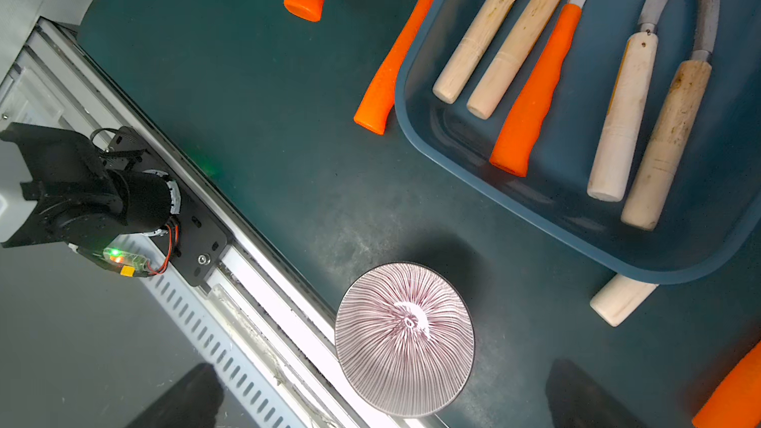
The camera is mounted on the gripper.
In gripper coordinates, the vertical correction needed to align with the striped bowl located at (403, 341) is 161 mm down.
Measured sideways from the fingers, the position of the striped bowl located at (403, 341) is 26 mm right.
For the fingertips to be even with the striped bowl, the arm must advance 157 mm.
